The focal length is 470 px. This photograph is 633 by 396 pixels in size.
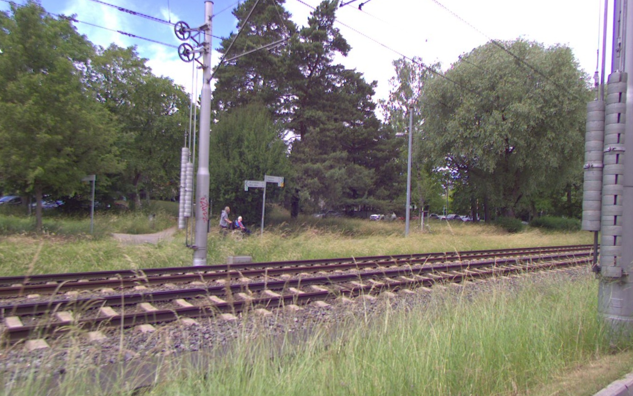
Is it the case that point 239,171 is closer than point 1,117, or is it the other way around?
point 1,117

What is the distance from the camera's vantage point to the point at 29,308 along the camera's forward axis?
6.64 meters

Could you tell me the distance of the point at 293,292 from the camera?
952 centimetres

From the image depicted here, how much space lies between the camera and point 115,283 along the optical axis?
9266 mm

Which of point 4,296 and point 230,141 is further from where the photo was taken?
point 230,141

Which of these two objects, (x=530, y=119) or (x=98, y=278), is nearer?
(x=98, y=278)

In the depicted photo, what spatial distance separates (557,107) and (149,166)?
32358 mm

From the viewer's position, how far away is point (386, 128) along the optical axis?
4598cm

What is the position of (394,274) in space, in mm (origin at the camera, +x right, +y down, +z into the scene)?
(2089, 1987, 12688)

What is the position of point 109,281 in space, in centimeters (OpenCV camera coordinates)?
(-414, 162, 915)

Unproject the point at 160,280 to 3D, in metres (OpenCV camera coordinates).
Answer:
(-3.37, 1.71, 9.89)

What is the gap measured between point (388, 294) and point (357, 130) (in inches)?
1333

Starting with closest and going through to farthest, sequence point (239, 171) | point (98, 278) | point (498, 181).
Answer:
point (98, 278) < point (239, 171) < point (498, 181)

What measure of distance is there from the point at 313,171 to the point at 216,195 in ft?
19.8

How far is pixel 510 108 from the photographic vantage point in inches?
1543

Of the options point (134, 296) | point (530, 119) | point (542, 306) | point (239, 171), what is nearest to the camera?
point (134, 296)

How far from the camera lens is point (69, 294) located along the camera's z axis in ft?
26.4

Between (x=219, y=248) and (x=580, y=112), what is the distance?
1347 inches

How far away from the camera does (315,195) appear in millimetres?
29757

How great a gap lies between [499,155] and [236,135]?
77.6 ft

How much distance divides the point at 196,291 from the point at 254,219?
61.7 ft

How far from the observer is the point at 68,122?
18.3 meters

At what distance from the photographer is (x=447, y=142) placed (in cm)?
4206
